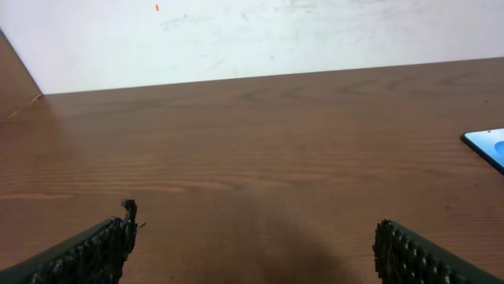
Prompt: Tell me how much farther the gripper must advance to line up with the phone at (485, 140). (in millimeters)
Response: Estimated 233 mm.

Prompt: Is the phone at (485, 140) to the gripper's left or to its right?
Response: Right, as far as I can tell.

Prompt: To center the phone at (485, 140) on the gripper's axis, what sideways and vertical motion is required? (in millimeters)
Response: Go 308 mm to the right and 74 mm down.

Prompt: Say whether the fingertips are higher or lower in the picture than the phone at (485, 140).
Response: In the picture, the fingertips appear lower than the phone at (485, 140).

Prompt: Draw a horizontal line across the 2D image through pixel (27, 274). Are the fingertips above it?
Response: Yes.

